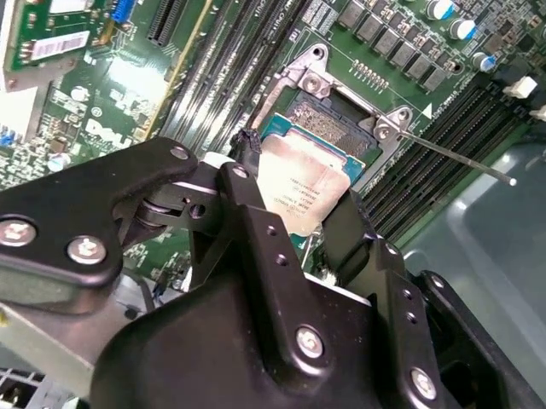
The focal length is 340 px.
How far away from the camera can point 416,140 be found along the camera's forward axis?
0.165 metres

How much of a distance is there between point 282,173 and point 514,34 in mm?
129

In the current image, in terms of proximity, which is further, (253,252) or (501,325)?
(501,325)

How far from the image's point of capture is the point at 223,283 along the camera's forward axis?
0.247ft

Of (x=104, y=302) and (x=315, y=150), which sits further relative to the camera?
(x=315, y=150)

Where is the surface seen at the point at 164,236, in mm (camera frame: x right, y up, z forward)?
(-72, -23, 227)

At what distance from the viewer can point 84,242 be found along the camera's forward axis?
6.4 centimetres

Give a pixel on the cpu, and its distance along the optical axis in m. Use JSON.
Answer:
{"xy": [298, 183], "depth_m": 0.151}

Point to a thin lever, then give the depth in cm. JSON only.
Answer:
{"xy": [453, 156], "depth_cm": 14.1}

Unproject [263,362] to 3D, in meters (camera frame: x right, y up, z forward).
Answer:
(-0.002, -0.030, 0.063)

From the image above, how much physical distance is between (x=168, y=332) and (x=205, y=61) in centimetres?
14.0

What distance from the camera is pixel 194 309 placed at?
6.6cm

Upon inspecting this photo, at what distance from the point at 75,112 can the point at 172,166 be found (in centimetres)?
11.8

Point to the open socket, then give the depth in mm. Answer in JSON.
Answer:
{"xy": [333, 119], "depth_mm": 179}

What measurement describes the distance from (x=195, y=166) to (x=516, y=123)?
0.172 m

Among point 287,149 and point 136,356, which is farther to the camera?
point 287,149

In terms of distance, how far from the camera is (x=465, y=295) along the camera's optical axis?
0.171 metres

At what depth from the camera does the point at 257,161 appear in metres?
0.131

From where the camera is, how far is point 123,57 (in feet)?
0.546

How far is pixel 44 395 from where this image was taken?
214 millimetres
